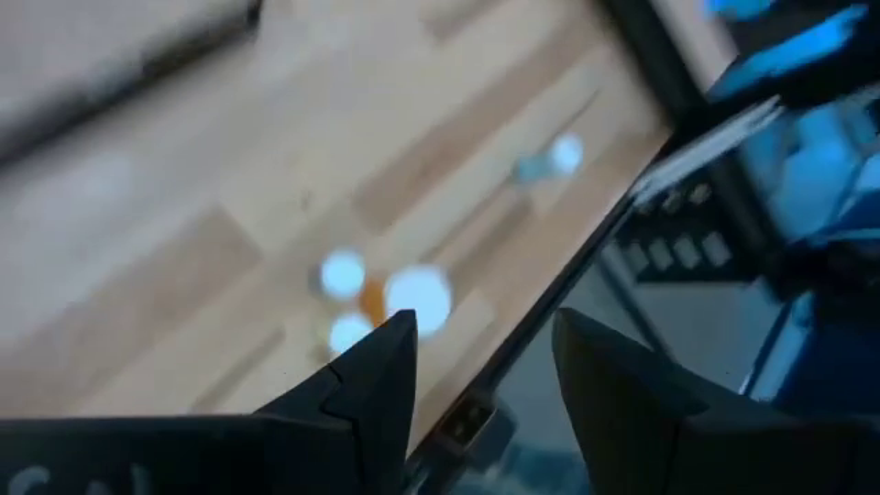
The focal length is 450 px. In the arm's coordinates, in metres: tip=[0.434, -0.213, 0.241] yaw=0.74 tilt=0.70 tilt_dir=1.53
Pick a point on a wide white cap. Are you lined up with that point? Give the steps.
Wide white cap: pixel (417, 286)
Going straight down, the gripper lands at: (289, 315)
Offset right in the image ≈ 0.066 m
Offset up in the image ≈ 0.019 m
Image right, in the arm's axes = (cos(yaw), sin(yaw)) = (cos(0.74), sin(0.74)) = (0.738, 0.674)
Image up, in the arm's axes = (-sin(yaw), cos(yaw)) = (-0.674, 0.738)
Move = offset right · image right + offset up · image up = 0.066 · (0.738, 0.674) + 0.019 · (-0.674, 0.738) = (0.036, 0.059) m
Target = tip + move = (0.434, -0.213) + (0.036, 0.059) = (0.470, -0.154) m
Length of the move = √(0.036² + 0.059²) = 0.069 m
Lined up (within 0.02 m)? 0.069 ≥ 0.02, so no
